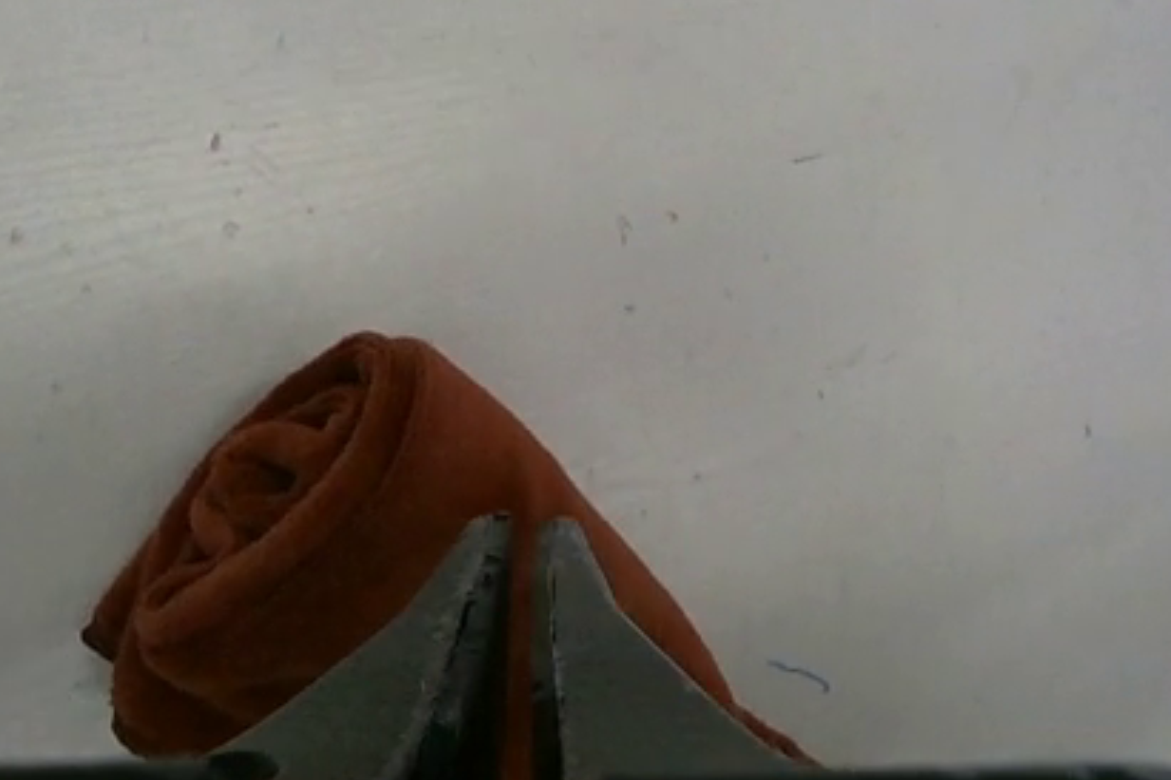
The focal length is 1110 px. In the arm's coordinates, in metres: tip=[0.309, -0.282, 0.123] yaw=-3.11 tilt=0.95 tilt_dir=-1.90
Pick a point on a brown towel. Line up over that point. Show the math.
Brown towel: pixel (306, 530)
Where the gripper would land: (383, 484)
Offset right in the picture ≈ -0.014 m
Offset up in the picture ≈ -0.009 m
Picture right, in the arm's axes = (cos(yaw), sin(yaw)) = (cos(-3.11), sin(-3.11)) = (-1.000, -0.032)
Picture up, in the arm's axes = (-sin(yaw), cos(yaw)) = (0.032, -1.000)
Move = offset right × picture right + offset up × picture up = -0.014 × (-1.000, -0.032) + (-0.009) × (0.032, -1.000) = (0.014, 0.009) m
Target = tip + move = (0.309, -0.282) + (0.014, 0.009) = (0.323, -0.273) m
Length of the move = √(0.014² + 0.009²) = 0.017 m
Already lined up (within 0.02 m)? 0.017 < 0.02, so yes
